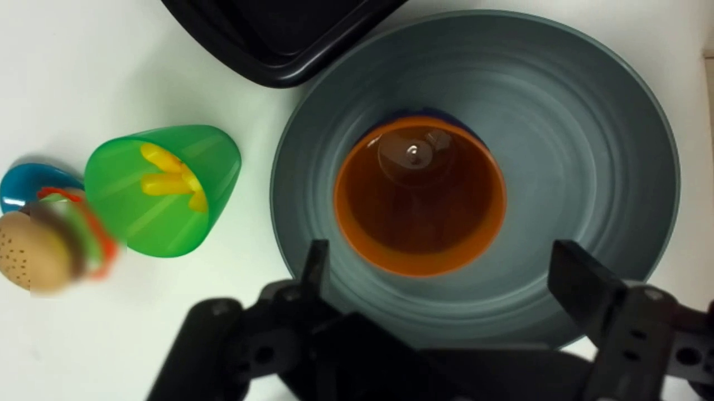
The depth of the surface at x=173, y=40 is 0.275 m.
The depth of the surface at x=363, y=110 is 0.269 m.
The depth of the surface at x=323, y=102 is 0.253 m.
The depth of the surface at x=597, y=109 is 0.249 m.
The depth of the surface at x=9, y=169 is 0.338 m.
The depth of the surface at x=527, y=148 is 0.273 m.
